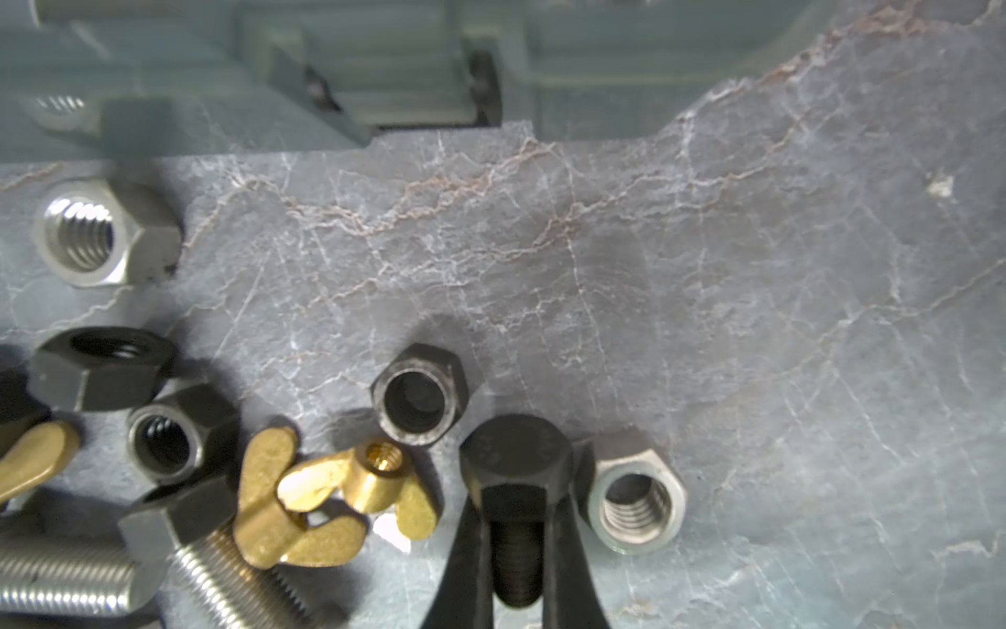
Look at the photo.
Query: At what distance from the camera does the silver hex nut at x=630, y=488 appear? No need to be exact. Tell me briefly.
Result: About 10 centimetres from the camera.
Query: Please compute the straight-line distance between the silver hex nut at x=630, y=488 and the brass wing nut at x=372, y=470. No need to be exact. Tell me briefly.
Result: Looks like 7 centimetres.
